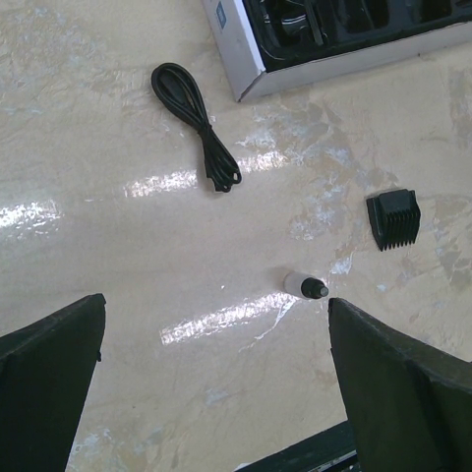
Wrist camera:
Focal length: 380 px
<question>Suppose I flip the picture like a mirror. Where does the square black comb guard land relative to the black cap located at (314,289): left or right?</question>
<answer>left</answer>
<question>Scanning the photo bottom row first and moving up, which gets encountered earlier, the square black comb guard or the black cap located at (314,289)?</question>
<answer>the black cap</answer>
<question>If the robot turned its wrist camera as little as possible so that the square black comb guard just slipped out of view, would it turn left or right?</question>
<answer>left</answer>
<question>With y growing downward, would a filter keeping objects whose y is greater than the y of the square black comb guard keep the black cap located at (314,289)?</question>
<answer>yes</answer>
